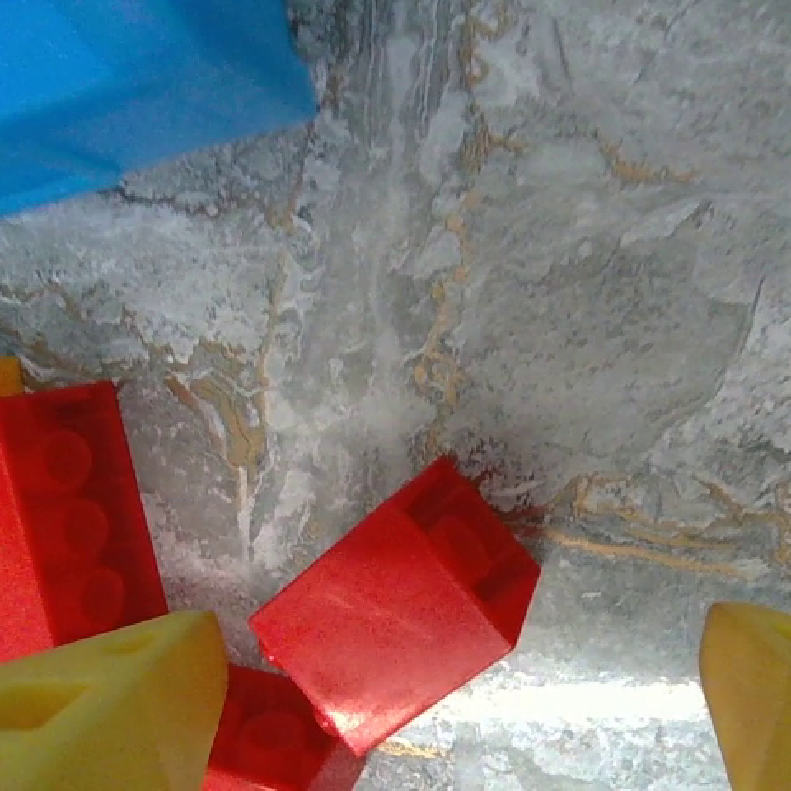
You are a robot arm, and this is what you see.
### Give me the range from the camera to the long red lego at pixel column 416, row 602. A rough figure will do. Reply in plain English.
That's 0.11 m.

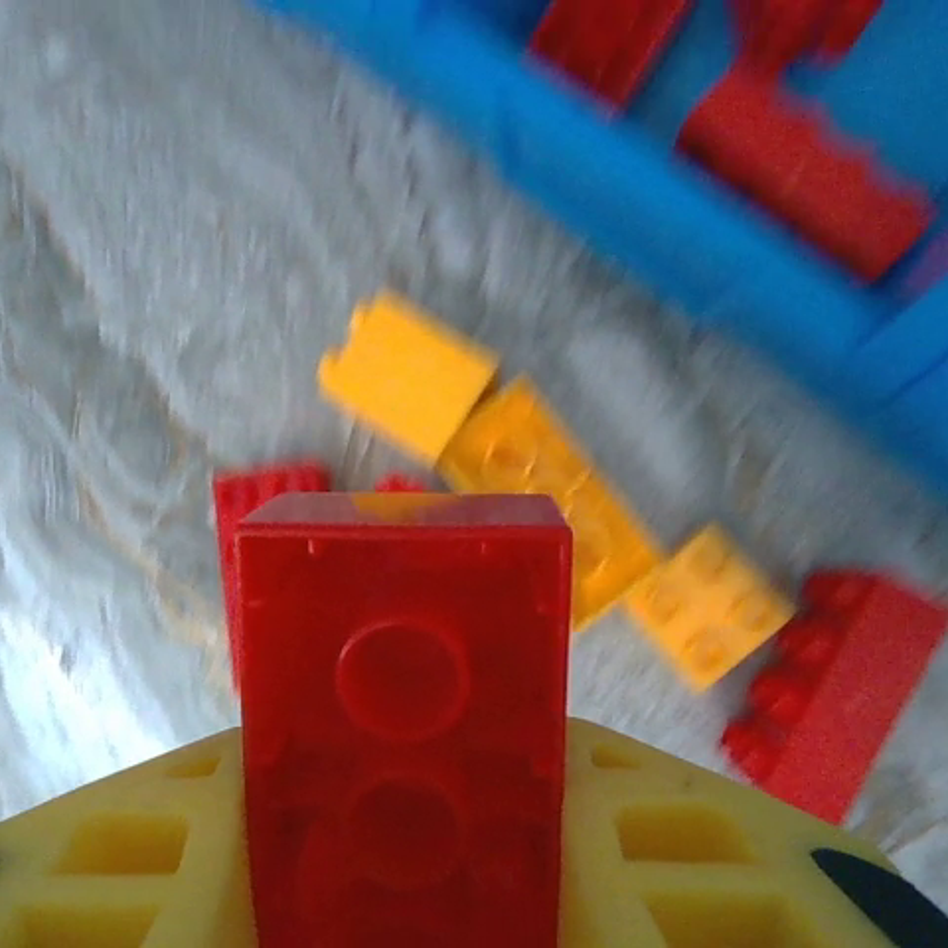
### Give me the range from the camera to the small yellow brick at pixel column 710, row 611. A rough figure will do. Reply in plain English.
That's 0.20 m.

